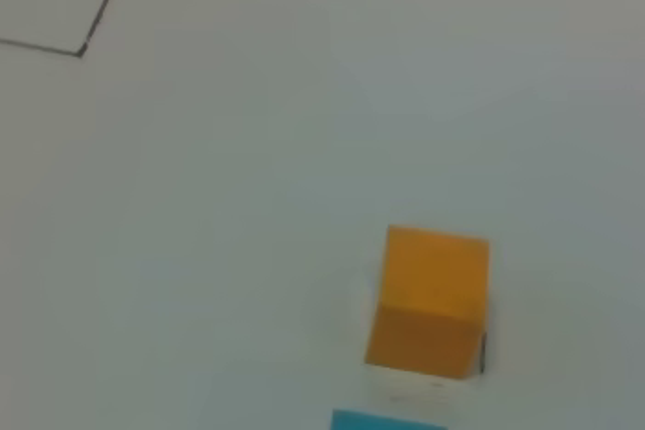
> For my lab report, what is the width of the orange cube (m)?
0.039 meters or so.
